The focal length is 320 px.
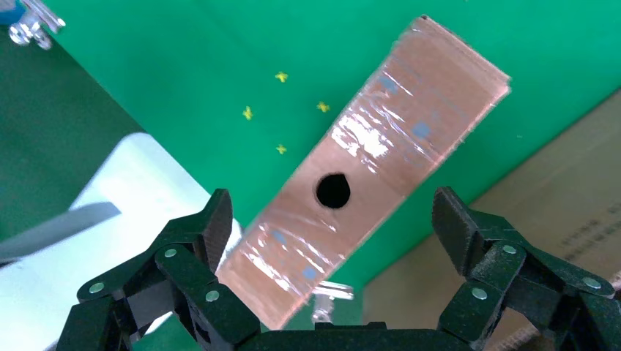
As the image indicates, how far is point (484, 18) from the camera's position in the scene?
0.988 feet

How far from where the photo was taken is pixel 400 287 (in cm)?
35.4

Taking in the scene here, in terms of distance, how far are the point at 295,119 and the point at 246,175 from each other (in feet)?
0.332

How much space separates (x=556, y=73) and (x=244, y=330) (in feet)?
1.183

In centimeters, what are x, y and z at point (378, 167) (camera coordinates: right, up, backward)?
(3.0, 0.5, -14.6)

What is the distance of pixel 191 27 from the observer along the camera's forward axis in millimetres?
371

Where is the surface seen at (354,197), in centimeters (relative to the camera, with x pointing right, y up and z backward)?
(2.0, -0.9, -15.1)

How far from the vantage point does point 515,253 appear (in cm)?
9.9

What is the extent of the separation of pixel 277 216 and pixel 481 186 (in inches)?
10.74

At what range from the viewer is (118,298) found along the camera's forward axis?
86mm

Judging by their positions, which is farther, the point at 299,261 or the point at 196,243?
the point at 299,261

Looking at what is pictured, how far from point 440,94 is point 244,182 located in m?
0.322

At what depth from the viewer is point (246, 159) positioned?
408 mm

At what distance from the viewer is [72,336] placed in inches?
2.83

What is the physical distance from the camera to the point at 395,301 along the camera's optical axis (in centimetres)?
34.3

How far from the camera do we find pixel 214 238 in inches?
4.83

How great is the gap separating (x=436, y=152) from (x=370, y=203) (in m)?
0.037

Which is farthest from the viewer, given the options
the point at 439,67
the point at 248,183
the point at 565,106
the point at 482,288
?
the point at 248,183

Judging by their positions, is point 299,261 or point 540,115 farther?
point 540,115

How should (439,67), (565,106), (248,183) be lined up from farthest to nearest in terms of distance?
(248,183) > (565,106) > (439,67)

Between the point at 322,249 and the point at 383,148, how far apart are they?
0.058 metres

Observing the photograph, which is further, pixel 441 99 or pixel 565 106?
pixel 565 106

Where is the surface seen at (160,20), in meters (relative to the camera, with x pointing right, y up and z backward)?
(-0.181, 0.189, -0.377)
